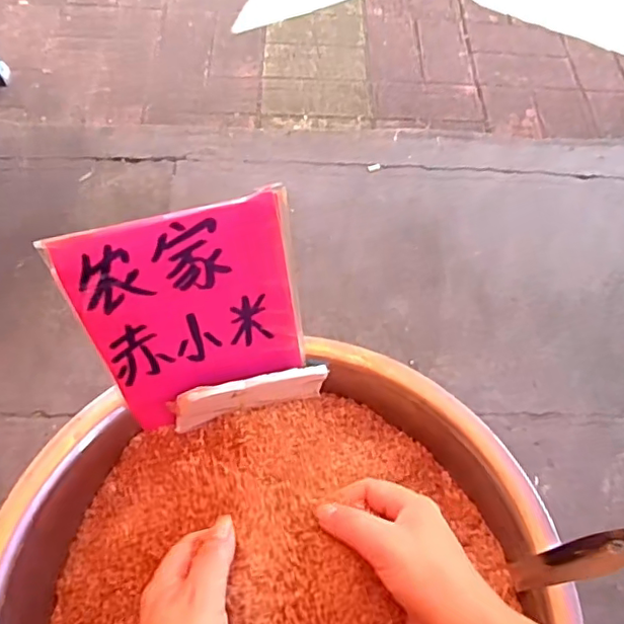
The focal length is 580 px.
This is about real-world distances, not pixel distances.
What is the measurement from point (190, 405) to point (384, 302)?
24.36 inches

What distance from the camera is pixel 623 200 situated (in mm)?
1128

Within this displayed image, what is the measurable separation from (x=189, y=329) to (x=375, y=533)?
18.5 centimetres

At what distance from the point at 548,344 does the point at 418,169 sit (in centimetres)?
42.9

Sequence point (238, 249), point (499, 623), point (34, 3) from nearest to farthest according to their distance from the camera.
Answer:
point (499, 623) → point (238, 249) → point (34, 3)

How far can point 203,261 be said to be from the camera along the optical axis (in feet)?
1.24

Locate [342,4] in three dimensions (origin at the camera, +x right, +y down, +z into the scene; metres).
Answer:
(0.090, -0.898, 1.707)

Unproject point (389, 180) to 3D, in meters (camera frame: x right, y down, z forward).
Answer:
(0.155, -0.262, 1.166)

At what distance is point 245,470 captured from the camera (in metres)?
0.44

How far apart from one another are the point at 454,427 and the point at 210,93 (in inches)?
50.01

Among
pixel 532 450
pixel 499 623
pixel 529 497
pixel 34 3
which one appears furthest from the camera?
pixel 34 3

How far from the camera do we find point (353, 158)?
47.73 inches

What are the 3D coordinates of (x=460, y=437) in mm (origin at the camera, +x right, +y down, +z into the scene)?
(120, 101, 472)

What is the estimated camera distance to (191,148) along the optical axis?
46.74 inches

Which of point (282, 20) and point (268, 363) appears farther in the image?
point (282, 20)

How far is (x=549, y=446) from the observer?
0.91m

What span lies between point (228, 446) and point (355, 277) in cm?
62.5

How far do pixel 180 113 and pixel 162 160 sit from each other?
35.3cm

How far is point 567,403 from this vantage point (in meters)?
0.94

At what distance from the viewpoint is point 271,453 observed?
457 mm

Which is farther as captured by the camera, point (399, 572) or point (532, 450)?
point (532, 450)

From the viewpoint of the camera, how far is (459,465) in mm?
484
